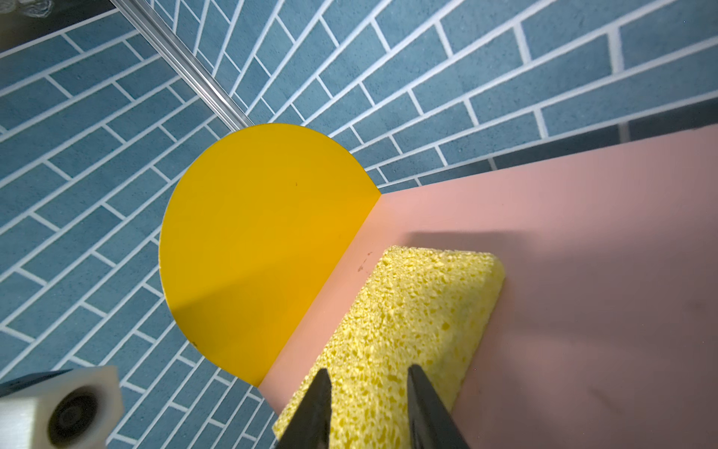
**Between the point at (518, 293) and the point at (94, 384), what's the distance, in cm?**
around 19.3 centimeters

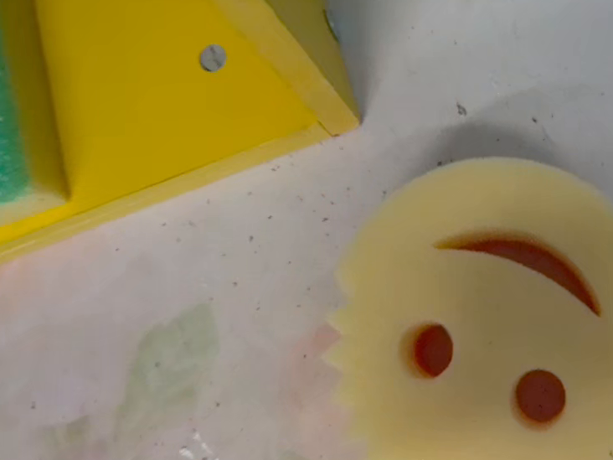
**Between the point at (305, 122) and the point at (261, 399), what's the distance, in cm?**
around 9.4 centimeters

